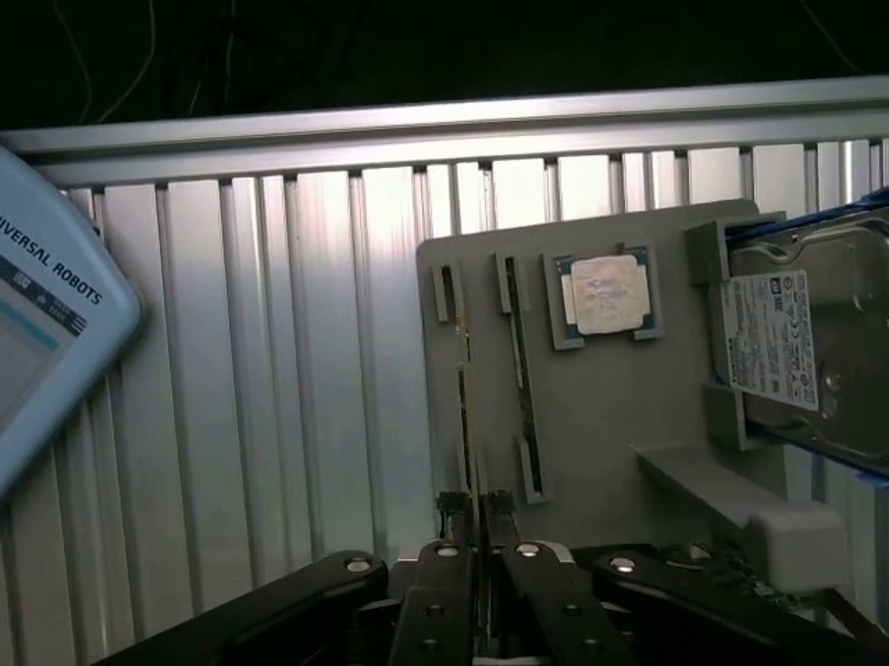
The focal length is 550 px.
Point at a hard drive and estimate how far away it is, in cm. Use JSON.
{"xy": [799, 340], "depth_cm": 23.9}
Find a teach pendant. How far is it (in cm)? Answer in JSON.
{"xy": [42, 319], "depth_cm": 30.4}
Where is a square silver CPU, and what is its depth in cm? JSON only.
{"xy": [607, 294], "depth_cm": 31.3}
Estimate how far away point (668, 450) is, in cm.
32.3
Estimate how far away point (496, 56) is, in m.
1.111
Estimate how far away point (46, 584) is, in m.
0.343
